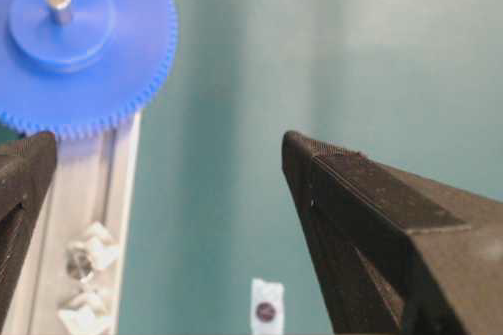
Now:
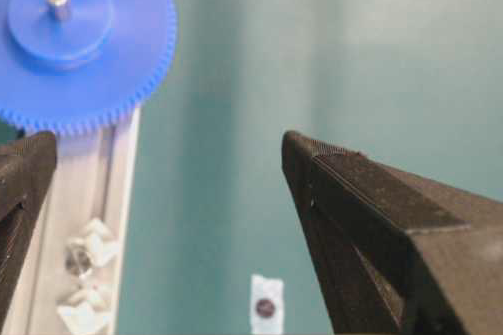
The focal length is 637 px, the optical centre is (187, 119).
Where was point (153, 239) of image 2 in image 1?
[154, 242]
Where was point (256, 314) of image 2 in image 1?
[256, 318]
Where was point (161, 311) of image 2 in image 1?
[162, 314]
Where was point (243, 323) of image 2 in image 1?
[243, 325]
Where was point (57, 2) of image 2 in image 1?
[58, 6]
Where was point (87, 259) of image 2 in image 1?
[88, 263]
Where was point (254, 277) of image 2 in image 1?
[254, 281]
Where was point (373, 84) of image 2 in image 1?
[373, 87]
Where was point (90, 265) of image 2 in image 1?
[91, 269]
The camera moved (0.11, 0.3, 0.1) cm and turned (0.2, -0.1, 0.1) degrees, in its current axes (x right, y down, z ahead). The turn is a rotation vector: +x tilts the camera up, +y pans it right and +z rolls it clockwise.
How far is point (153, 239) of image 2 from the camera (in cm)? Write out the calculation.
Same point in image 1: (154, 242)
Lens distortion: small
With the camera's turn undone = (154, 242) rotated by (-0.2, 0.1, -0.1) degrees = (155, 244)
Disparity in y = 244 - 239 = 5 px, too small to triangulate
Depth by eye ≈ 37.4 cm
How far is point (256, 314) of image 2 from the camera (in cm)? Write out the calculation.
Same point in image 1: (256, 318)
Lens distortion: small
With the camera's turn undone = (256, 318) rotated by (-0.2, 0.1, -0.1) degrees = (258, 320)
Disparity in y = 320 - 314 = 6 px, too small to triangulate
Depth by eye ≈ 36.1 cm
